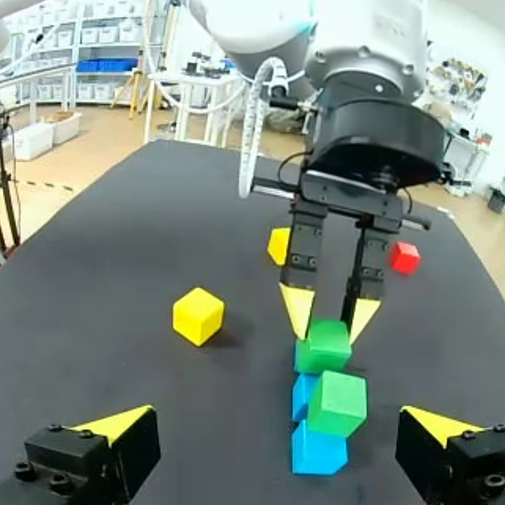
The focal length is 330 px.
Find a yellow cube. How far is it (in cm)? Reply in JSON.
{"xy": [197, 313], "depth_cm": 25.4}
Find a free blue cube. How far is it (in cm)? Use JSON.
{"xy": [317, 452], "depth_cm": 19.3}
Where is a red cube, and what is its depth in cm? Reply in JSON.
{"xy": [403, 252], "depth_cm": 42.4}
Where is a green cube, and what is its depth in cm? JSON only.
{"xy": [337, 408], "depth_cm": 18.7}
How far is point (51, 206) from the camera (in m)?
1.622
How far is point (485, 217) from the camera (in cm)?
347.5
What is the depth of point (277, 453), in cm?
21.5
